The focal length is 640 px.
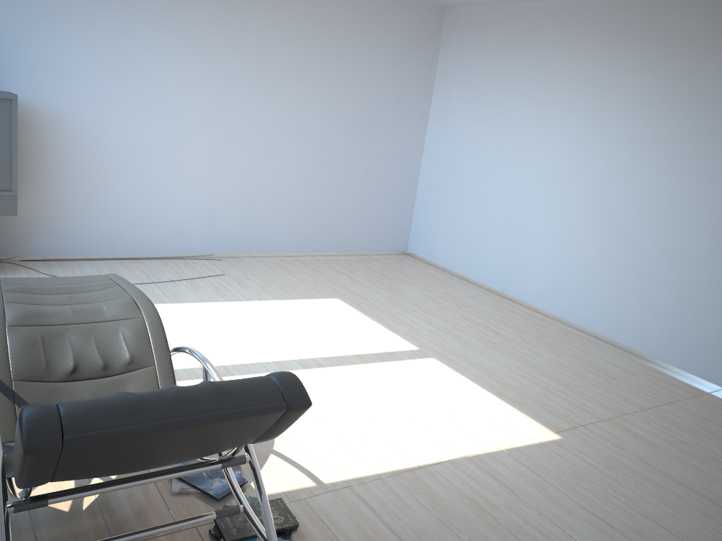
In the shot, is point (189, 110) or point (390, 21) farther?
point (390, 21)

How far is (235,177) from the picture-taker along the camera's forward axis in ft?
21.3

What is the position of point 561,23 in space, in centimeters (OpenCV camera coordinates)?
(189, -233, 602)

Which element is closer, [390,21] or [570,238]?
[570,238]

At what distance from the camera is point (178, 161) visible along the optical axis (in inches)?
242

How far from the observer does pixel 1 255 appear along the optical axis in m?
5.54

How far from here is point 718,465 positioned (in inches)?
147

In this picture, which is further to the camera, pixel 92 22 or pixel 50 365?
pixel 92 22

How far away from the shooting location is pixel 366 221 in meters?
7.57

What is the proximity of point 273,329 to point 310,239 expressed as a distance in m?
2.48

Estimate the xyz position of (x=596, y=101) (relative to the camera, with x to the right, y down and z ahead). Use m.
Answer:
(2.11, -1.52, 5.73)

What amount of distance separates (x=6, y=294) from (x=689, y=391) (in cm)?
461

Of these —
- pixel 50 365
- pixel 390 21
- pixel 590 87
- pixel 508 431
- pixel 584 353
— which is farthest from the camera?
pixel 390 21

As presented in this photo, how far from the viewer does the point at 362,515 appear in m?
2.82

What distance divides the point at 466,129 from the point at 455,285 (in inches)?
68.7

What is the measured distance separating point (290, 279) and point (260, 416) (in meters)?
4.53

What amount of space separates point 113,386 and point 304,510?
982mm

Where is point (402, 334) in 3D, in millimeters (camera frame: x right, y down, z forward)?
(339, 517, 5174)

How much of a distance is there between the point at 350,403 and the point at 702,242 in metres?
3.13

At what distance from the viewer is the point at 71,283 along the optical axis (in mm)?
3214

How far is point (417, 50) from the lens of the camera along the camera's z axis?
7.27 metres

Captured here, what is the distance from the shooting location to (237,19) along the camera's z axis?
607 centimetres

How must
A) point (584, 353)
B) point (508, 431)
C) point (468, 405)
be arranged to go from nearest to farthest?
point (508, 431) → point (468, 405) → point (584, 353)
